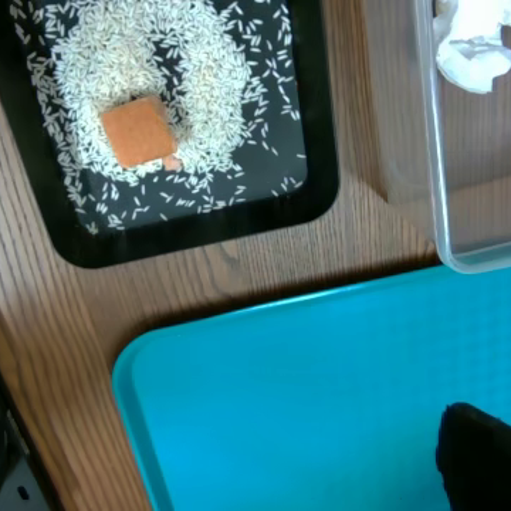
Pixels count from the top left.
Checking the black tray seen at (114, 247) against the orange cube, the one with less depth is the orange cube.
